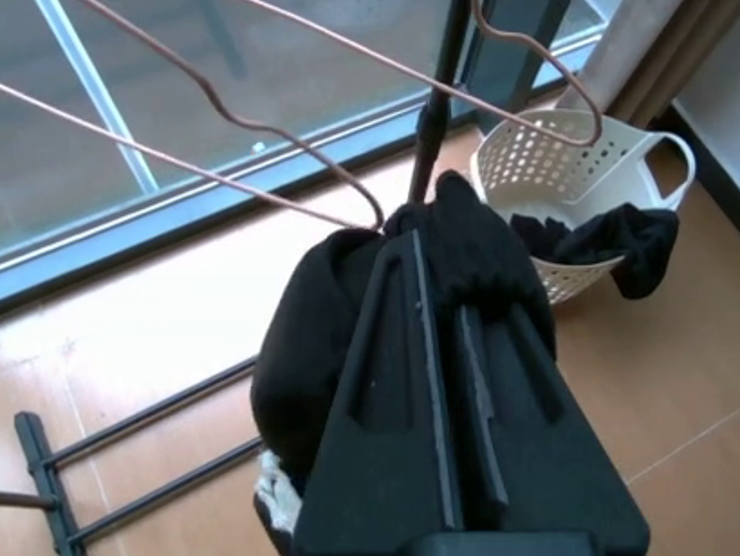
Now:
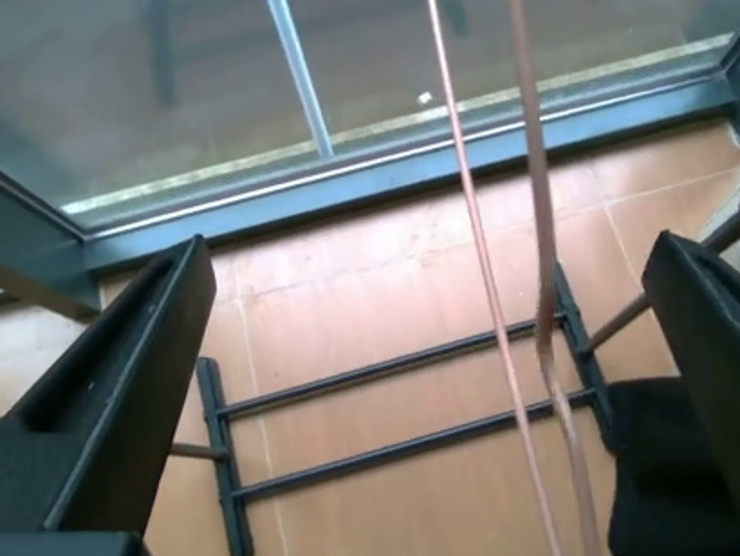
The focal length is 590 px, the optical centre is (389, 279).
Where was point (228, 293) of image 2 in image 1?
[42, 347]
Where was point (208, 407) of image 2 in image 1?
[32, 459]
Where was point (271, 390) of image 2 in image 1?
[97, 430]
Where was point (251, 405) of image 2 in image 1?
[78, 448]
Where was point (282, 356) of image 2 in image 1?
[105, 395]
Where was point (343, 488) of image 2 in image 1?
[184, 506]
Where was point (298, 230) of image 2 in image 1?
[106, 274]
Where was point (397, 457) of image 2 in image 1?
[232, 465]
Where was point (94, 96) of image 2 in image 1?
out of view
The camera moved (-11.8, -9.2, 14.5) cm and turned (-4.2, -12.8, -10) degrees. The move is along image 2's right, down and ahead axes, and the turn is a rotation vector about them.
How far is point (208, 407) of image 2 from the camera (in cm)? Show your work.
Match in image 1: (32, 459)
Lens distortion: small
Corrected for the turn = (32, 459) rotated by (4.2, 12.8, 10) degrees = (178, 351)
Disparity in y = 351 − 407 = -56 px
Pixels from centre = 351 − 279 = 72 px
Depth = (focal length × move down − pixels from centre × move ahead) ÷ disparity = (590 × (-9.2) − 72 × 14.5) ÷ (-56) = (-5428 − 1044) ÷ (-56) = -6472 ÷ (-56) = 115.6 cm
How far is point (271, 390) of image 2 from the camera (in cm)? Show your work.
Match in image 1: (97, 430)
Lens distortion: small
Corrected for the turn = (97, 430) rotated by (4.2, 12.8, 10) degrees = (233, 338)
Disparity in y = 338 − 390 = -52 px
Pixels from centre = 338 − 279 = 59 px
Depth = (focal length × move down − pixels from centre × move ahead) ÷ disparity = (590 × (-9.2) − 59 × 14.5) ÷ (-52) = (-5428 − 855.5) ÷ (-52) = -6283.5 ÷ (-52) = 120.8 cm
